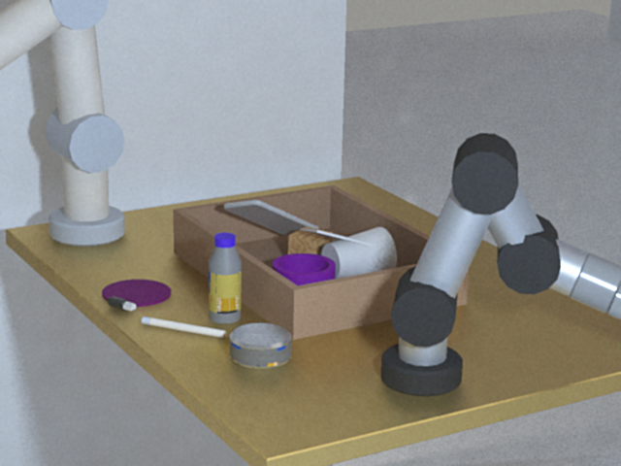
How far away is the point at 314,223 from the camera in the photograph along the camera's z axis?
2.559m

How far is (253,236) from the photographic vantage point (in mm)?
2505

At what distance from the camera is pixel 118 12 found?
2618mm

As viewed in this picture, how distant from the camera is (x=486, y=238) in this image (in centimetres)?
465.4

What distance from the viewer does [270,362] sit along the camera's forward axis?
202.4cm

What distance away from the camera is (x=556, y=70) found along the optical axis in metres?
6.875

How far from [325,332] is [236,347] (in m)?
0.172

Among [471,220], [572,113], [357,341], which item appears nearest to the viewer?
[471,220]

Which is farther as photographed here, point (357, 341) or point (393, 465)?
point (393, 465)

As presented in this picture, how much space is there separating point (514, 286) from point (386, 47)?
5.402 meters

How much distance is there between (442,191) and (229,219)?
105.91 inches

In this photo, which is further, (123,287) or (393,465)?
(393,465)

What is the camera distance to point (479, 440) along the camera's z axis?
3.360 m

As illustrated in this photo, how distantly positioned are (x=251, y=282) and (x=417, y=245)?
288 millimetres

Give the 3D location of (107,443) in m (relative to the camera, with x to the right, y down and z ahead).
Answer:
(-0.388, 0.401, 2.870)

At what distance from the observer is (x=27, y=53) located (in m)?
2.557

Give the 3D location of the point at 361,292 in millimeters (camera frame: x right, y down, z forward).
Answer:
(73, 86, 2161)
